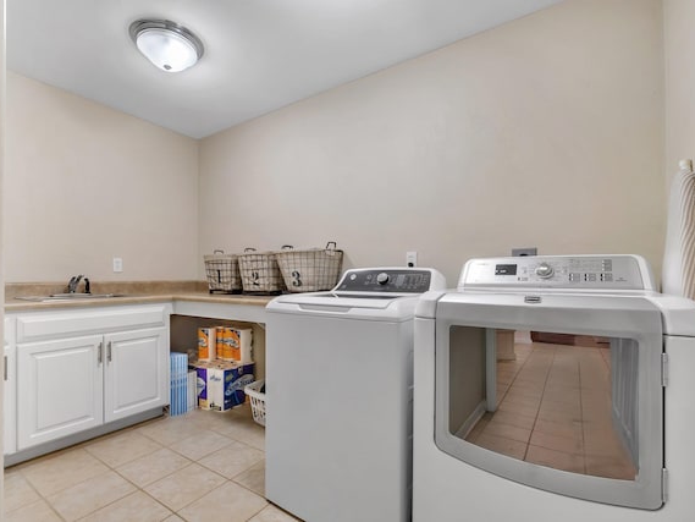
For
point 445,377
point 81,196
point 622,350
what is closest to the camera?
point 622,350

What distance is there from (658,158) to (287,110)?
7.59 feet

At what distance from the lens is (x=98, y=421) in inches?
83.1

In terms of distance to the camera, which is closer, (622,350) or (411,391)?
(622,350)

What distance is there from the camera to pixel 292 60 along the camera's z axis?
7.18 feet

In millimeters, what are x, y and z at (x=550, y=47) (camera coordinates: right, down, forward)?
(1003, -1062, 1756)

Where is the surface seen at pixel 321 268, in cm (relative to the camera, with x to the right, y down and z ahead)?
(-17, 5, 226)

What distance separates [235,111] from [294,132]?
605 millimetres

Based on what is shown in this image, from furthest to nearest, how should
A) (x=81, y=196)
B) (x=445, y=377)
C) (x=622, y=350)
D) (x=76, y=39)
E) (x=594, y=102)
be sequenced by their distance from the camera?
1. (x=81, y=196)
2. (x=76, y=39)
3. (x=594, y=102)
4. (x=445, y=377)
5. (x=622, y=350)

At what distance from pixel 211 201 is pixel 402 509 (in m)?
2.95

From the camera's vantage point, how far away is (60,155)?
2494mm

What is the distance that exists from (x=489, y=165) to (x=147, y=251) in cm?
281

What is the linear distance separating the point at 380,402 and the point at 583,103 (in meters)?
1.66

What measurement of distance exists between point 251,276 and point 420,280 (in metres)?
1.34

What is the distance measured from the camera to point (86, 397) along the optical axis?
6.77ft

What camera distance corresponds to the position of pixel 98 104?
8.84 ft

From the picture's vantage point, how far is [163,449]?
2.04 metres

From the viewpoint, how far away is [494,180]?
189 centimetres

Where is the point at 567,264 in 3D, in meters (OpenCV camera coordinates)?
(0.81, 0.01, 1.30)

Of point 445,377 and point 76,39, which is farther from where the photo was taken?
point 76,39

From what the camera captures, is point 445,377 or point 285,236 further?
point 285,236

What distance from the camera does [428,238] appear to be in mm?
2098

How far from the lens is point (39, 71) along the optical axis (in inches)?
89.6
